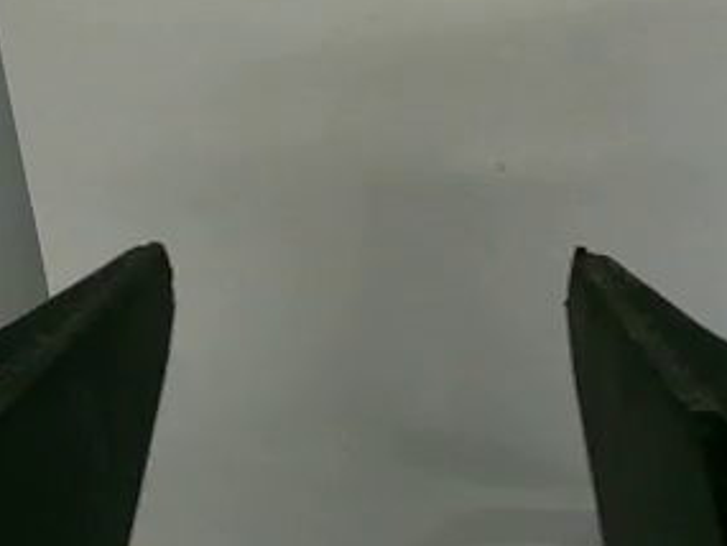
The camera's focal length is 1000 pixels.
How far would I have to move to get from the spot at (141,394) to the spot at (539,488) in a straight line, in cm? 14.9 cm
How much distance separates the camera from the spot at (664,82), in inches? 8.3 in
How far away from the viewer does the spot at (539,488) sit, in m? 0.261 m
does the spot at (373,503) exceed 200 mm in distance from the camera Yep
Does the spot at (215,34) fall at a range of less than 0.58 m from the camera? Yep
